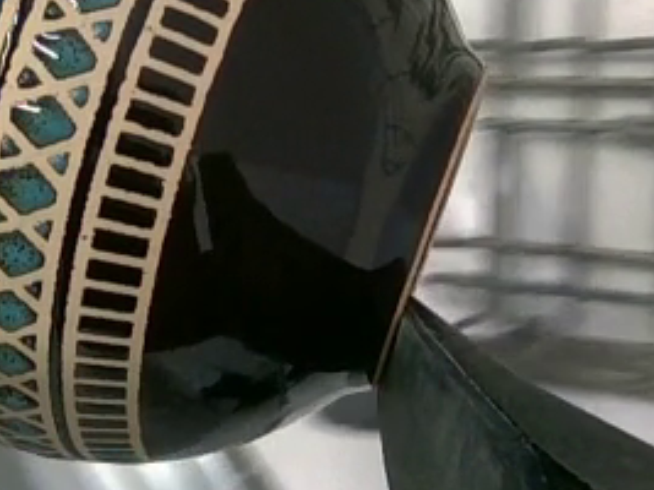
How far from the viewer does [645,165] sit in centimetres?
33.6

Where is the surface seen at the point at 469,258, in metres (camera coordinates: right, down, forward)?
(0.050, 0.004, 0.358)

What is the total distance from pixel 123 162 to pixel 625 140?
0.26m

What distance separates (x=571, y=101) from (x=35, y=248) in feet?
0.87

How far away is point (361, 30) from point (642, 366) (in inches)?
9.80

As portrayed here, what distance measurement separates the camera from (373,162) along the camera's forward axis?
124 mm

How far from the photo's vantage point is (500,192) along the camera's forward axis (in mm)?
354

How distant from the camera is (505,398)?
104 mm

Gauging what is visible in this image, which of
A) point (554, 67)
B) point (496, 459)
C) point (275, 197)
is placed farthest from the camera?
point (554, 67)

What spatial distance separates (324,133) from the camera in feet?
0.39

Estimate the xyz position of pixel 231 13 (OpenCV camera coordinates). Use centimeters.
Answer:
(-1.1, -2.7, 11.0)

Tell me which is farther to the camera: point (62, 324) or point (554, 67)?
point (554, 67)

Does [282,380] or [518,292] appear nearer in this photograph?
[282,380]

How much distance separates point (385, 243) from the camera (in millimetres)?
129

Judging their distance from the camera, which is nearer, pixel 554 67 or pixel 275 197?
pixel 275 197

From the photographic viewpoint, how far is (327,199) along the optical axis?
0.395 feet

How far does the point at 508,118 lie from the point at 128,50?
26.0cm

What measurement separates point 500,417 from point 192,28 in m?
0.05

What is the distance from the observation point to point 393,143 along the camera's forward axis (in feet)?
0.41

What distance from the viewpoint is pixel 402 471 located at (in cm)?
13.4

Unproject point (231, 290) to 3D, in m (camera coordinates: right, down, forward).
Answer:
(-0.012, 0.005, 0.116)

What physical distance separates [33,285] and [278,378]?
36 mm

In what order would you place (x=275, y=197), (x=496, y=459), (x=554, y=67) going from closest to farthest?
1. (x=496, y=459)
2. (x=275, y=197)
3. (x=554, y=67)
